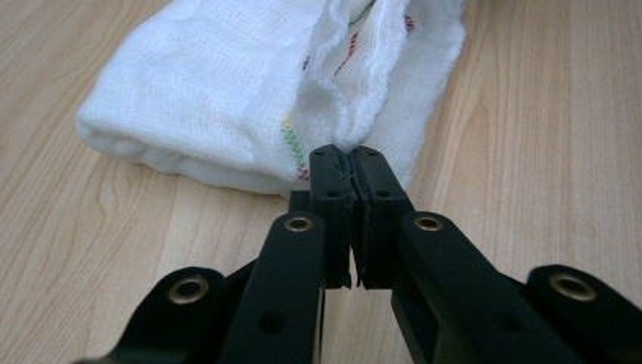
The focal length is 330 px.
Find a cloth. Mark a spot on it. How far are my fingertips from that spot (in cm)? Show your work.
Where the fingertips would meet: pixel (350, 200), depth: about 11.2 cm
Cloth: pixel (241, 82), depth: about 13.1 cm
Ahead = object depth - fingertip depth = 13.1 - 11.2 = 1.9 cm
Right of the fingertips: about -4.2 cm
Down from the fingertips: about -4.6 cm
Distance = sqrt(ahead^2 + right^2 + down^2) = sqrt(1.9^2 + (-4.2)^2 + (-4.6)^2) = 6.5 cm
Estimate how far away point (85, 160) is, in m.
0.164
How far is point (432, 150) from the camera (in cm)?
14.7
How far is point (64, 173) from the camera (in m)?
0.161
